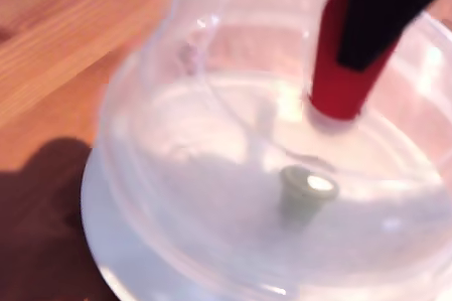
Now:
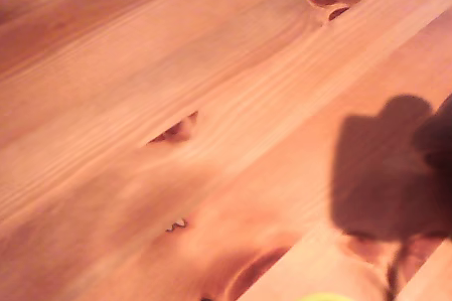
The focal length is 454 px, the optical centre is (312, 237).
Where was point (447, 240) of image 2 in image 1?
out of view
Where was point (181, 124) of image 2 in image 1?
out of view
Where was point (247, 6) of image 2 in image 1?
out of view
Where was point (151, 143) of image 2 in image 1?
out of view
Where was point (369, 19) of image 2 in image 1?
[22, 58]
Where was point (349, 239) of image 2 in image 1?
out of view
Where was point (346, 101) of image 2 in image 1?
out of view
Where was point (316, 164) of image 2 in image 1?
out of view
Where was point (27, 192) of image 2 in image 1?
out of view
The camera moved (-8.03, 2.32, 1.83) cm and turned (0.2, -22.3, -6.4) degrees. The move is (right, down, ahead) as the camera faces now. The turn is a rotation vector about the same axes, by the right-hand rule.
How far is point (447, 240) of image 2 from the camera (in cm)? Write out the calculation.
Same point in image 1: out of view, so can't triangulate
Depth by eye ≈ 20.2 cm
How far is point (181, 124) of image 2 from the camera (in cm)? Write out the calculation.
Same point in image 1: out of view, so can't triangulate
Depth by eye ≈ 23.5 cm
